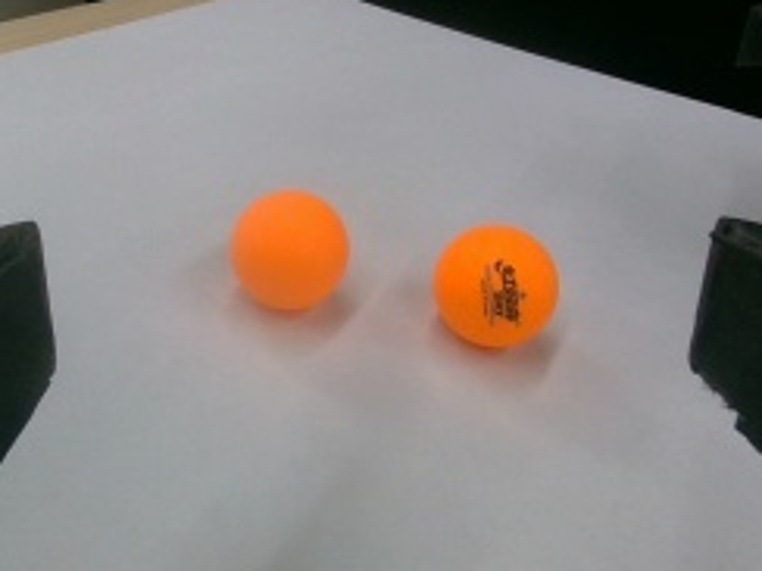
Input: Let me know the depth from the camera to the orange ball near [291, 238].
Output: 21.5 centimetres
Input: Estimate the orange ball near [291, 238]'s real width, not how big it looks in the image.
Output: 3.7 centimetres
